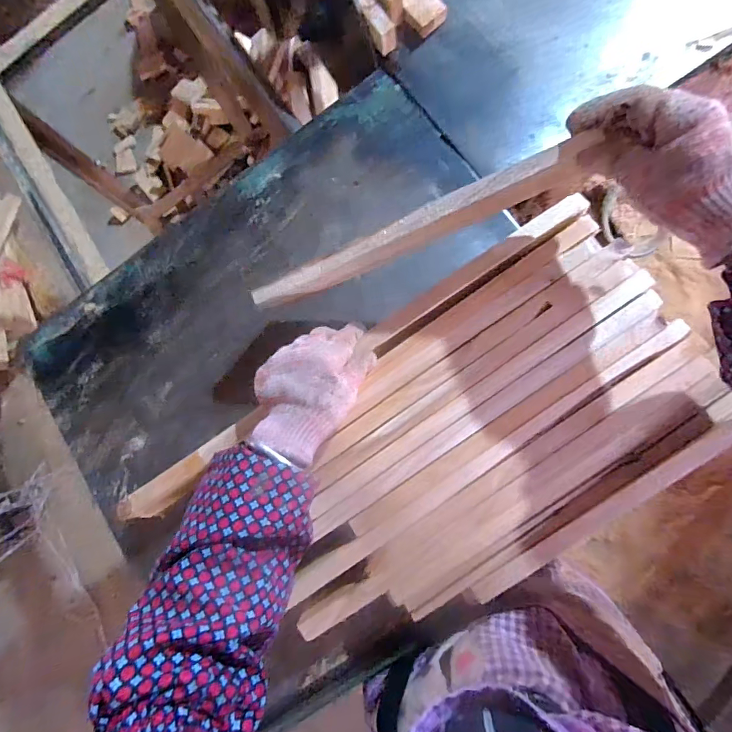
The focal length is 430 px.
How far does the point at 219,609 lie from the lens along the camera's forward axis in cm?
30.2

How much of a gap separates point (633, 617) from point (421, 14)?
4.513 ft

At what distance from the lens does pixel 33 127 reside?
92.8 centimetres

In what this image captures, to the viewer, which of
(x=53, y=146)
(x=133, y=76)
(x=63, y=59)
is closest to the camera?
(x=53, y=146)

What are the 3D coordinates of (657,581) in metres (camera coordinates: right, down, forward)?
(0.742, 0.553, 1.145)

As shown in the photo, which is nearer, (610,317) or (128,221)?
(610,317)

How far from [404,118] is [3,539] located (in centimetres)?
146.0

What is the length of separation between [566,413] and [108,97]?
1.818 meters

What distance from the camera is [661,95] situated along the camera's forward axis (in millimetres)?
298

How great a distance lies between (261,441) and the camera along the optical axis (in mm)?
378

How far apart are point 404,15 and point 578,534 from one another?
46.25 inches

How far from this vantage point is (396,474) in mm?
443

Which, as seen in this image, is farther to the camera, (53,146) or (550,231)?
(53,146)

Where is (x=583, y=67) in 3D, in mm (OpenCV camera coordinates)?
(256, -353, 524)

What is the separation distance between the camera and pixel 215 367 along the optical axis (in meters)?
0.539

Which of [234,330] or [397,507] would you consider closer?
[397,507]

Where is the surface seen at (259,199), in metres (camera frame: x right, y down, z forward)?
(-0.141, -0.218, 0.559)

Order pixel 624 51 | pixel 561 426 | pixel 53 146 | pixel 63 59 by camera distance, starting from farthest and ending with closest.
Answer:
pixel 63 59, pixel 53 146, pixel 624 51, pixel 561 426

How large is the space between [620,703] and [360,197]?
0.567m

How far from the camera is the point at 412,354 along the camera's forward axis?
1.467ft

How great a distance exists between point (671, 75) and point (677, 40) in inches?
1.73

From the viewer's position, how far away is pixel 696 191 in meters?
0.301

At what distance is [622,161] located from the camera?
1.084ft
